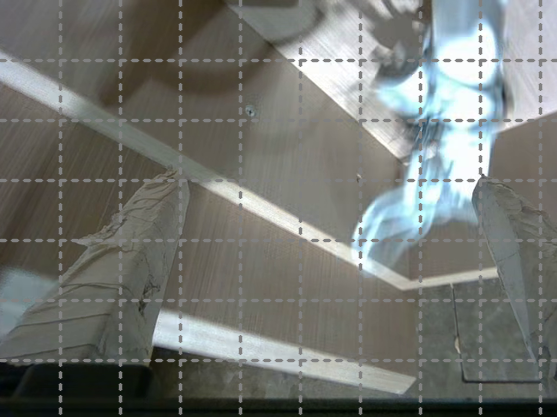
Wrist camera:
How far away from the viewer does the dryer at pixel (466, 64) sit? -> 19.1 cm
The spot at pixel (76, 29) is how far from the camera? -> 18.8 cm
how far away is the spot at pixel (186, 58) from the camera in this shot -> 22.8 cm
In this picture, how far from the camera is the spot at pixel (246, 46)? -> 26.4 cm
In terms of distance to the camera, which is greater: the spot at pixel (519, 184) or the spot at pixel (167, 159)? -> the spot at pixel (519, 184)
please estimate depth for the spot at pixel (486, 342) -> 34.8 cm
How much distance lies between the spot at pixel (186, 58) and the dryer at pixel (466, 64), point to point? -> 15.9 cm
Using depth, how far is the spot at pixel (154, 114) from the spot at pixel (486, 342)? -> 35.4 cm
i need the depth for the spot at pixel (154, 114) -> 20.5 cm
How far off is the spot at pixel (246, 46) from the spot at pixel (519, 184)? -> 22.9 cm
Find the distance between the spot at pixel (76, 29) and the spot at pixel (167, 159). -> 7.5 cm
